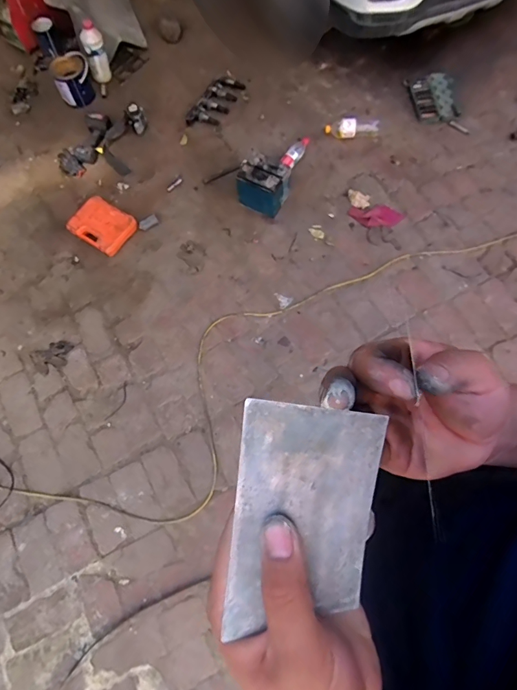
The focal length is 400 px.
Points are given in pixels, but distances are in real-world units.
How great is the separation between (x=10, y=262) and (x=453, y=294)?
1815mm

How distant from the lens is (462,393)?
256 millimetres

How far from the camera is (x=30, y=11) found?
1864 mm

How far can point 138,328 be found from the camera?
1565 mm

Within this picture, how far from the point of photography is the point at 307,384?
1.502 meters

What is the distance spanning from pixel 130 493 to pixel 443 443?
1.312 m

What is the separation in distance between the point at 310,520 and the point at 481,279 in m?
1.675

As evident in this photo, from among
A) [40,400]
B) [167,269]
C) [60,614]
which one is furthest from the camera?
[167,269]

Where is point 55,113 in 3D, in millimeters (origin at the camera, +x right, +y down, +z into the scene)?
(-945, -1077, 1871)

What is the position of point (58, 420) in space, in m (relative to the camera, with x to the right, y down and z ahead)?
(-0.722, 0.272, 1.446)

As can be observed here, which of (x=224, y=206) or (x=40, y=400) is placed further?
(x=224, y=206)

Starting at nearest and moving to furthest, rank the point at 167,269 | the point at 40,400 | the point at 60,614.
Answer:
1. the point at 60,614
2. the point at 40,400
3. the point at 167,269

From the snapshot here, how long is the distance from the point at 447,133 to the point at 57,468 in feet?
6.916

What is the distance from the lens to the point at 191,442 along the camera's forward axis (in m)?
1.424

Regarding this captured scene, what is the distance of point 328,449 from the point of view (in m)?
0.214

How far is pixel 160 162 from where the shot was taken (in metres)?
1.778

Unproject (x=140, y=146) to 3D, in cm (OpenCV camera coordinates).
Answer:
(-53.1, -89.3, 181.3)

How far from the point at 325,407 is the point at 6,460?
1.544 metres

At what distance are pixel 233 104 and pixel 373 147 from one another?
68.2 cm

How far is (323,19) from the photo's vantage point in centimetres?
177.0

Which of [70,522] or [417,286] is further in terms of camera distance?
[417,286]

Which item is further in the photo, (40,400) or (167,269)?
(167,269)

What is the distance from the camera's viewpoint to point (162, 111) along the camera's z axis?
1.905 m
